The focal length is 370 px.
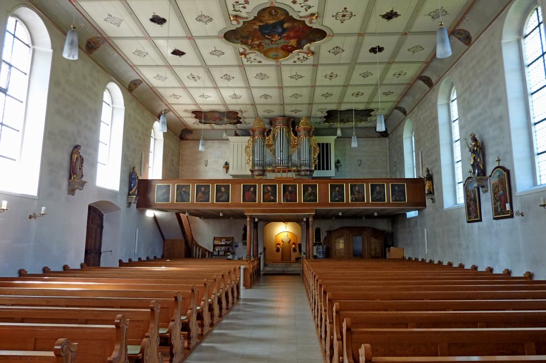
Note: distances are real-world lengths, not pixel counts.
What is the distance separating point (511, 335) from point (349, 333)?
134 centimetres

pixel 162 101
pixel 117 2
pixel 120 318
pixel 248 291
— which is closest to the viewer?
pixel 120 318

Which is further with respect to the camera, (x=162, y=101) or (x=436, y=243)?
(x=162, y=101)

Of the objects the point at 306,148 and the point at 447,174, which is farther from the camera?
the point at 306,148

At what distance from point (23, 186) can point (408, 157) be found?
15.4 meters

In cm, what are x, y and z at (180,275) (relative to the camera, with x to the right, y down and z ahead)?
(-219, 222, 883)

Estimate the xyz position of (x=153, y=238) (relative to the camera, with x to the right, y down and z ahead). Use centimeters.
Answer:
(-566, 269, 1772)

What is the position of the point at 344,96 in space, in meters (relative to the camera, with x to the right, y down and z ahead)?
(3.21, -3.81, 16.67)

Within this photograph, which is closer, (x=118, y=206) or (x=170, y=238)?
(x=118, y=206)

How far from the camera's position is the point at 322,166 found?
19969 mm

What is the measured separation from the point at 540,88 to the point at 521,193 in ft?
8.37

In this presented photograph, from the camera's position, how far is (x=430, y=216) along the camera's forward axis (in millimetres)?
14570

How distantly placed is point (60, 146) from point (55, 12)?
3.60 m

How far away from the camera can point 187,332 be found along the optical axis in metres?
6.01

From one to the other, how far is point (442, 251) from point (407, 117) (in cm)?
682

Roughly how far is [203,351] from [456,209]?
31.4 ft

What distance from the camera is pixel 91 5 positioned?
10086 mm

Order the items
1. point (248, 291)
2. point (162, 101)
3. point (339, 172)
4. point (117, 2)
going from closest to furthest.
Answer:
point (117, 2)
point (248, 291)
point (162, 101)
point (339, 172)

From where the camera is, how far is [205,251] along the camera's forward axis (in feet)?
68.8

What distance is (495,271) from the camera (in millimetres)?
9797

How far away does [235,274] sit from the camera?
1104cm

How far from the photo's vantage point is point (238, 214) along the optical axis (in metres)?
19.7

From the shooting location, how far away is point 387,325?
13.8ft
